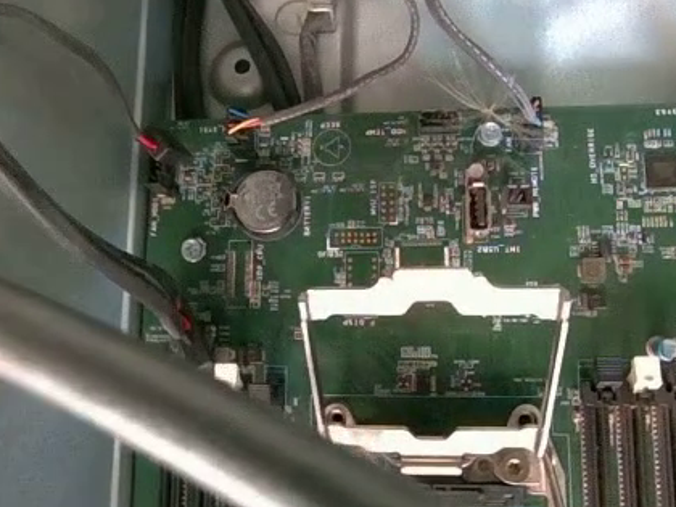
Is the cpu cover at column 433, row 295 farther from the camera than the spot at column 543, row 87?
[a] No
[b] Yes
[a]
Is the spot at column 520, row 116 farther from the camera than the spot at column 60, row 111?
[a] No
[b] Yes
[b]
Answer this for the image: the spot at column 103, row 451 closer to the camera than the spot at column 586, row 82?
[a] Yes
[b] No
[a]
